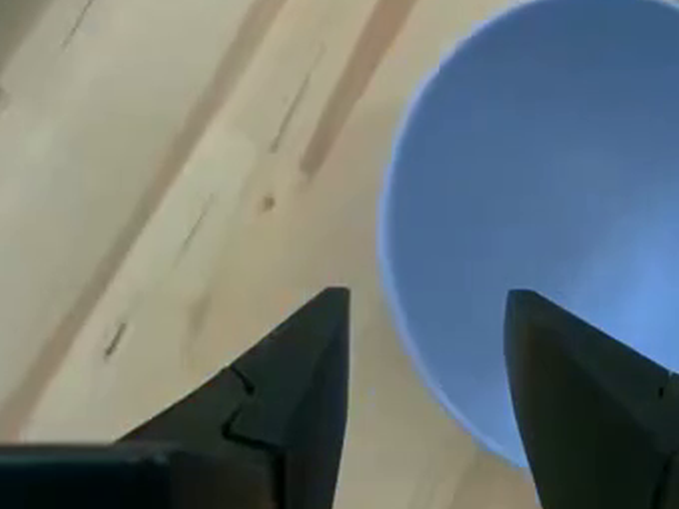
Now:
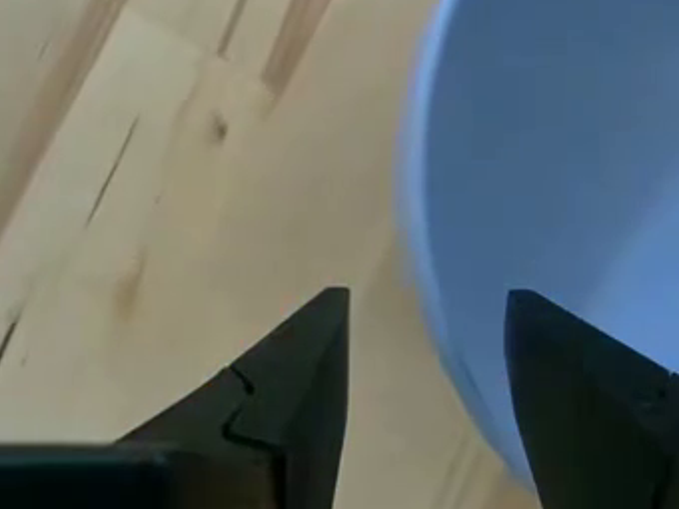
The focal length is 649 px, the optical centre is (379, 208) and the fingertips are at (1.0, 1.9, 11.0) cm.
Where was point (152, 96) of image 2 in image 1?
[225, 178]
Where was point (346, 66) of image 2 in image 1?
[357, 160]
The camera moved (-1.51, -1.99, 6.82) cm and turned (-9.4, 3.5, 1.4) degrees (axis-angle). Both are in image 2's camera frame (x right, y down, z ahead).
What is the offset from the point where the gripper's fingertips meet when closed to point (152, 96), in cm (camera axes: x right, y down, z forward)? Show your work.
Same point in image 1: (225, 178)
Lens distortion: small
Without the rotation = (225, 178) rotated by (9.4, -3.5, -1.4) degrees = (177, 72)
Disparity in x = 177 − 152 = 25 px
Pixels from centre = 177 − 379 = -202 px
Depth = (focal length × move right − pixels from centre × move ahead) ÷ disparity = (649 × (-1.51) − (-202) × 6.82) ÷ 25 = (-979.99 − (-1377.64)) ÷ 25 = 397.65 ÷ 25 = 15.9 cm
Right of the camera = (x − centre x) × depth ÷ focal length = (152 − 379) × 15.9 ÷ 649 = -5.6 cm
Down from the camera = (y − centre y) × depth ÷ focal length = (96 − 208) × 15.9 ÷ 649 = -2.7 cm
Offset = (right, down, depth) − fingertips = (-5.6, -2.7, 15.9) − (1.0, 1.9, 11.0) = (-6.6, -4.6, 4.9) cm
Between the fingers? no
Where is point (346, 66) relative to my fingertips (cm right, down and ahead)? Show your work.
Same point in image 1: (357, 160)
Lens distortion: small
Without the rotation = (357, 160) rotated by (9.4, -3.5, -1.4) degrees = (313, 51)
Disparity in x = 313 − 346 = -33 px
Pixels from centre = 313 − 379 = -66 px
Depth = (focal length × move right − pixels from centre × move ahead) ÷ disparity = (649 × (-1.51) − (-66) × 6.82) ÷ (-33) = (-979.99 − (-450.12)) ÷ (-33) = -529.87 ÷ (-33) = 16.1 cm
Right of the camera = (x − centre x) × depth ÷ focal length = (346 − 379) × 16.1 ÷ 649 = -0.8 cm
Down from the camera = (y − centre y) × depth ÷ focal length = (66 − 208) × 16.1 ÷ 649 = -3.5 cm
Offset = (right, down, depth) − fingertips = (-0.8, -3.5, 16.1) − (1.0, 1.9, 11.0) = (-1.8, -5.4, 5.1) cm
Between the fingers? no
